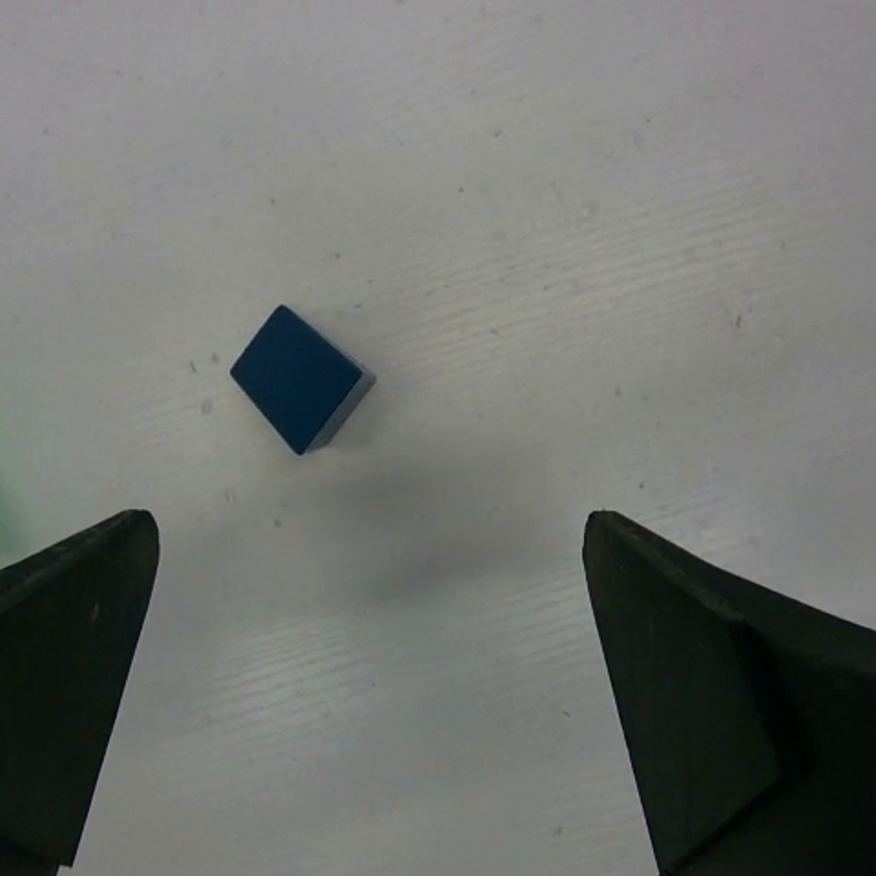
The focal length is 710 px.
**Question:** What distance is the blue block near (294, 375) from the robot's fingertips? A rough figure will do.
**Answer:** 8 cm.

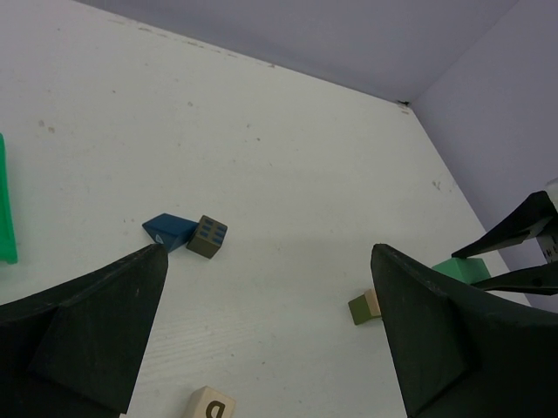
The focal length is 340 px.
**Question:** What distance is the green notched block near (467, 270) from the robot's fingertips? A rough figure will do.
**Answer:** 27 cm.

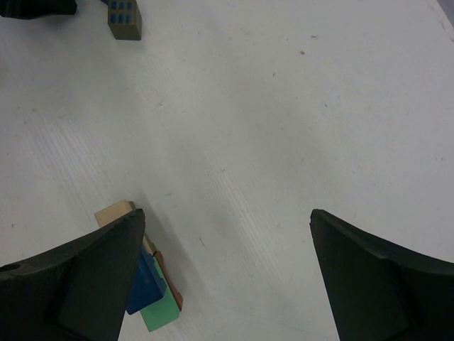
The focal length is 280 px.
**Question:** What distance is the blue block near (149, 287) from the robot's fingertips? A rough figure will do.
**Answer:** 12 cm.

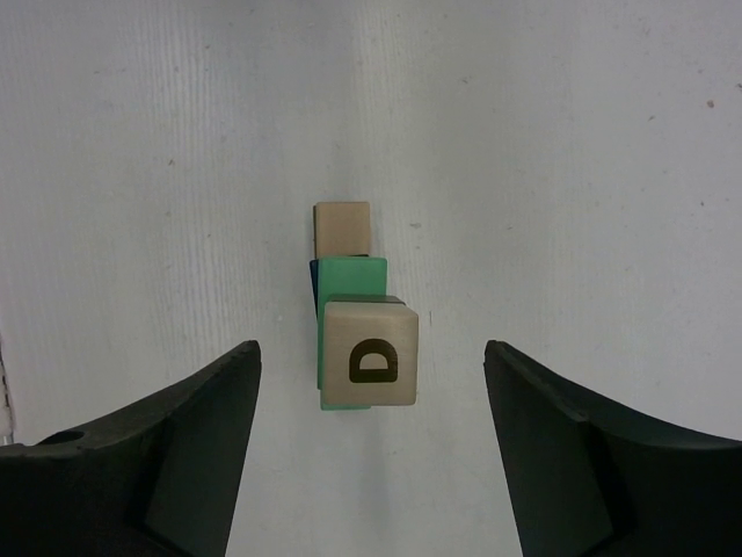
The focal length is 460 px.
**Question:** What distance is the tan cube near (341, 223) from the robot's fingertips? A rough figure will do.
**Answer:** 12 cm.

